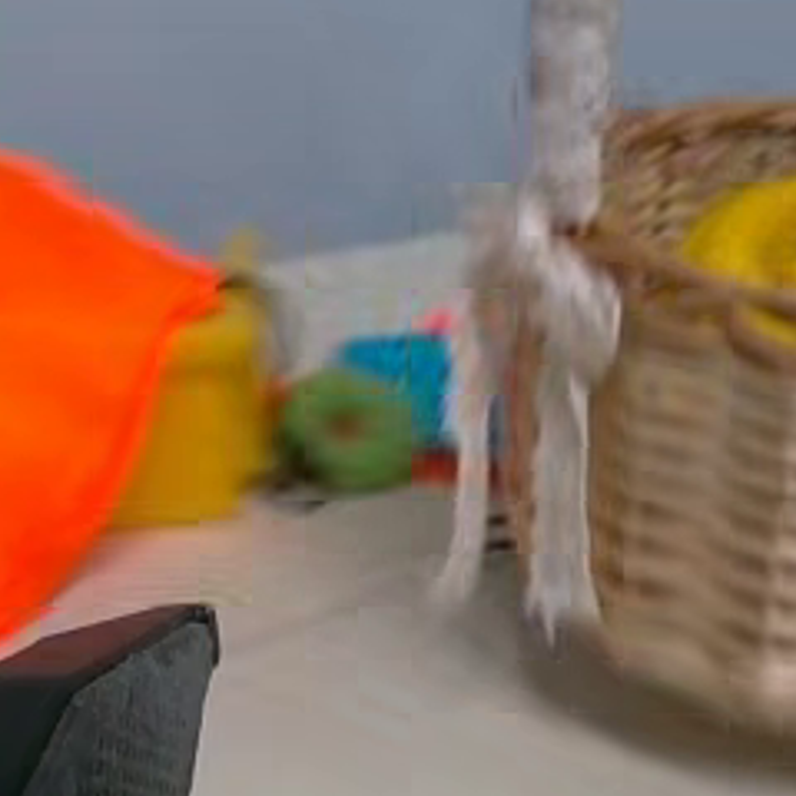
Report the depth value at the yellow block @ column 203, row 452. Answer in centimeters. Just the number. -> 46
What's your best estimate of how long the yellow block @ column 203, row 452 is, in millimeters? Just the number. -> 83
